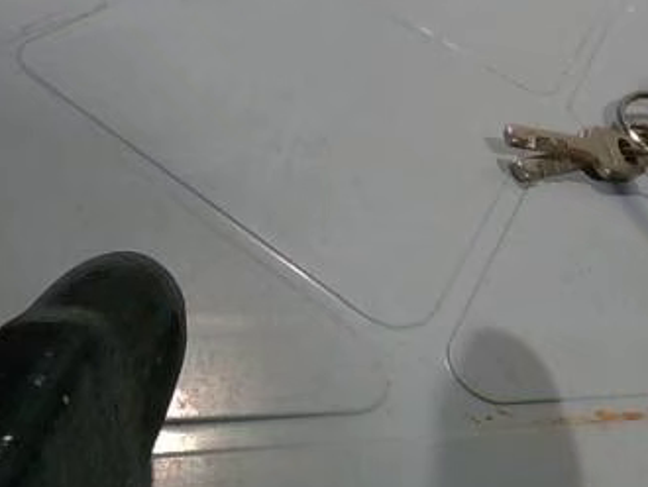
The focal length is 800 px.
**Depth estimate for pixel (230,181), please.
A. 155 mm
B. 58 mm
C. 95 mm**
A. 155 mm

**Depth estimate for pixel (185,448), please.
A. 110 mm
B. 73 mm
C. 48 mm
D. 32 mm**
A. 110 mm

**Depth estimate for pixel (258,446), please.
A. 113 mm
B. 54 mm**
A. 113 mm

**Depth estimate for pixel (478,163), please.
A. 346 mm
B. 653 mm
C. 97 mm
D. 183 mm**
D. 183 mm

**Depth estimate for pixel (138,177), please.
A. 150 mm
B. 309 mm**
A. 150 mm

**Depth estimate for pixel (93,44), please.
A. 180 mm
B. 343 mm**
A. 180 mm

